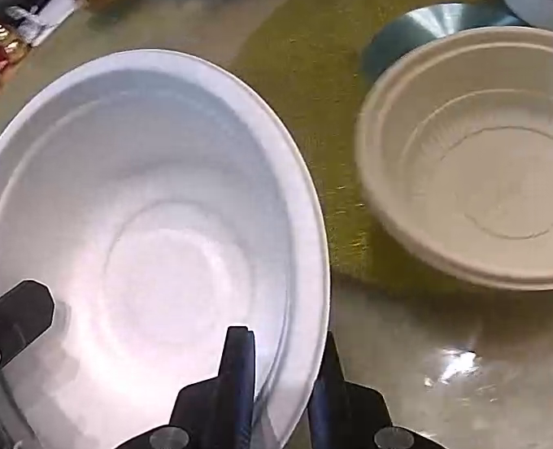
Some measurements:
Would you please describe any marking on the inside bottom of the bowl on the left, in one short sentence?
There is a faint circular ring on the inside bottom of the bowl.
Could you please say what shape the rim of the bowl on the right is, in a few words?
Round, like a circle
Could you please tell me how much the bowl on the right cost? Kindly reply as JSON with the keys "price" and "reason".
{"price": null, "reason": "The price can't be told from the photo."}
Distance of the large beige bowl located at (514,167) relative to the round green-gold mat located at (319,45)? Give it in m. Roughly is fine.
0.18 meters
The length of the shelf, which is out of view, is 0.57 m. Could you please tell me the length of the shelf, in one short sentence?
The shelf is 0.57 m long.
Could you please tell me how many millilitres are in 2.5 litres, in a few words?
2500 millilitres
